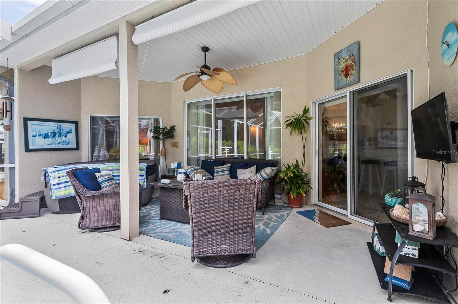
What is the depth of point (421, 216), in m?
1.440
